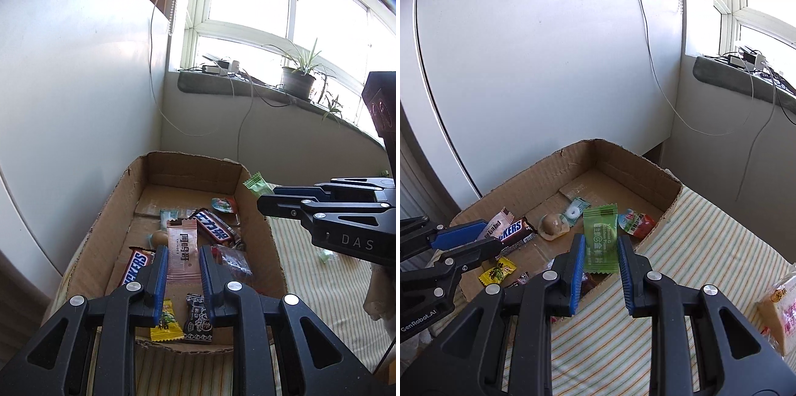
am i right that the spot at pixel [241, 293] is further from camera than the pink snack pack at [183, 249] No.
am i right that the spot at pixel [219, 173] is further from camera than the spot at pixel [138, 150] No.
am i right that the spot at pixel [25, 218] is further from camera than the spot at pixel [303, 294] No.
am i right that the spot at pixel [229, 293] is further from camera than the spot at pixel [257, 134] No.
Estimate how far the spot at pixel [229, 293] lies from the pink snack pack at [183, 249] in the physical scene. [mm] Approximately 57 millimetres.
